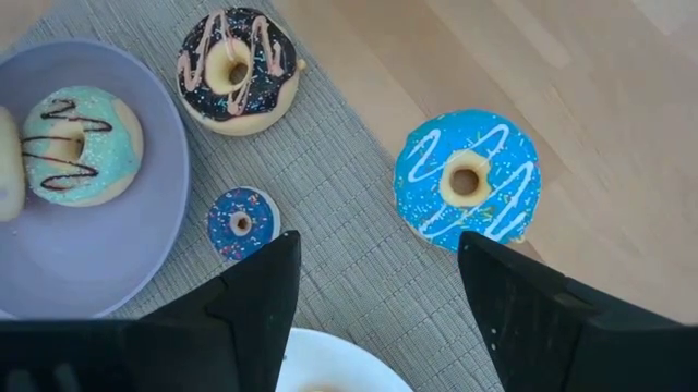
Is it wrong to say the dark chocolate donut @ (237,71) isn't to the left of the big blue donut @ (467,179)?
yes

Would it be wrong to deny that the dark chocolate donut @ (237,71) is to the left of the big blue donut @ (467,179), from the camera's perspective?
yes

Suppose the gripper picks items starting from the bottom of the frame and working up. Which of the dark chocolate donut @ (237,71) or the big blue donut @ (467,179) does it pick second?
the dark chocolate donut

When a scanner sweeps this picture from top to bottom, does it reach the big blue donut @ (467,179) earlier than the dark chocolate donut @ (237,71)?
no

